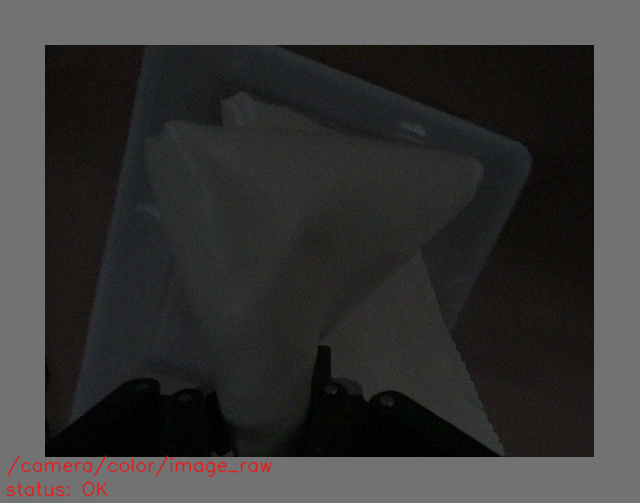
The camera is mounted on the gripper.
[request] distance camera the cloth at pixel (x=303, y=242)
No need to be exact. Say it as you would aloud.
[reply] Thirteen centimetres.
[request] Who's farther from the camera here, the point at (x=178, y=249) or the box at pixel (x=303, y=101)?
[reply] The box at pixel (x=303, y=101).
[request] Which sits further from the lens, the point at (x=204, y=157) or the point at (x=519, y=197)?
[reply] The point at (x=519, y=197).
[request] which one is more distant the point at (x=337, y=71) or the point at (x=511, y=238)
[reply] The point at (x=511, y=238).
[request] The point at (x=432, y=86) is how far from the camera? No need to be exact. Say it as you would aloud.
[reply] Twenty-eight centimetres.
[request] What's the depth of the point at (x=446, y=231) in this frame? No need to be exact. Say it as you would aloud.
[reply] Twenty-eight centimetres.
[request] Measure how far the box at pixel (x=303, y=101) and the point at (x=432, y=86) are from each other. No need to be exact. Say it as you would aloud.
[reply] Eleven centimetres.
